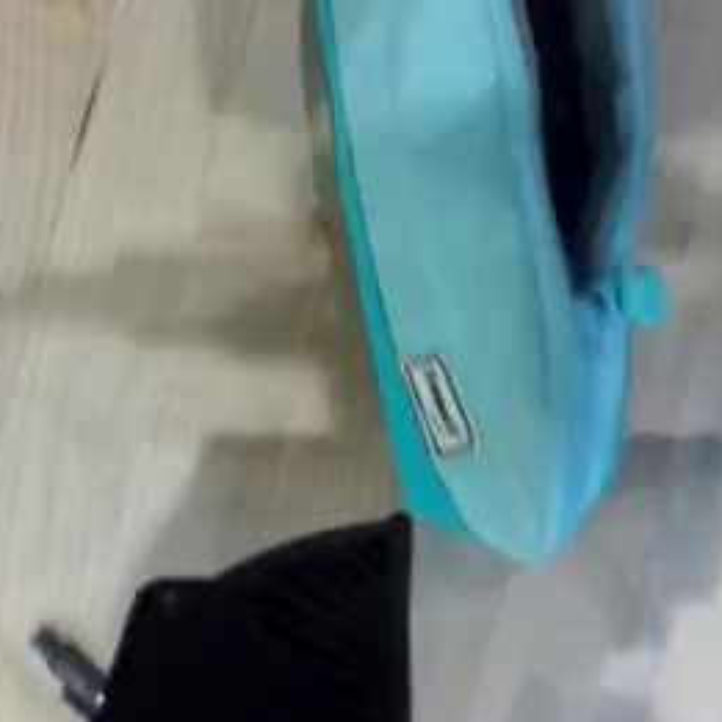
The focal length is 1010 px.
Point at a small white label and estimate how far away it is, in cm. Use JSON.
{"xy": [443, 416], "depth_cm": 31.1}
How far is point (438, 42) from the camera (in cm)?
28.2
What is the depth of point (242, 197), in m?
0.346
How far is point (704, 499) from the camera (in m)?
0.371
